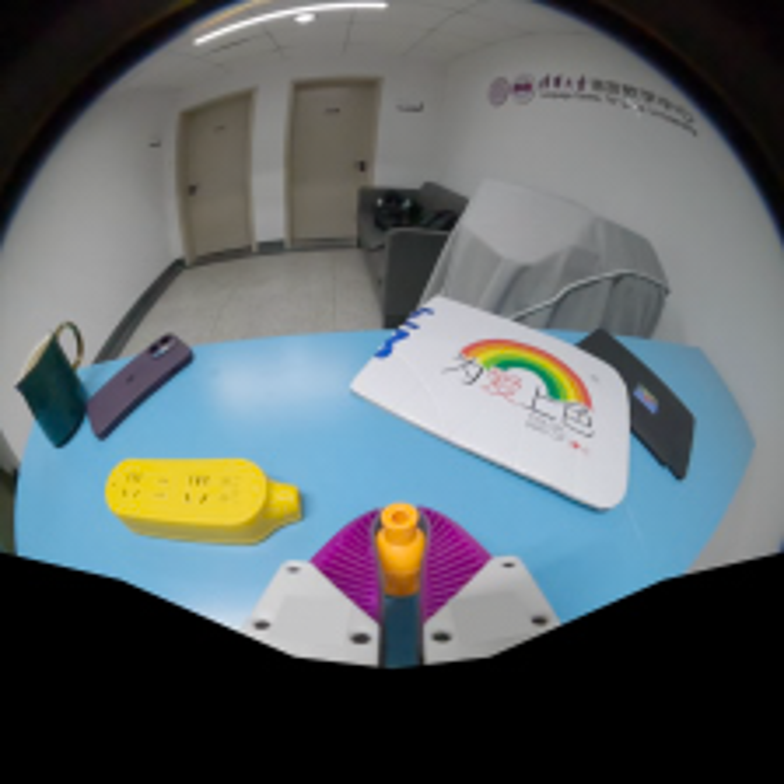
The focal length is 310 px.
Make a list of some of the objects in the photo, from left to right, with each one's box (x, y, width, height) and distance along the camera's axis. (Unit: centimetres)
1. yellow power strip: [105, 458, 196, 84]; 16.1 cm
2. white box with rainbow: [350, 298, 280, 210]; 28.4 cm
3. dark gray sofa: [357, 182, 112, 147]; 145.3 cm
4. black bag: [374, 192, 46, 39]; 206.2 cm
5. gray fabric cover: [416, 182, 50, 32]; 227.8 cm
6. gray fabric cover: [420, 182, 248, 154]; 58.4 cm
7. black bag: [420, 210, 38, 21]; 176.2 cm

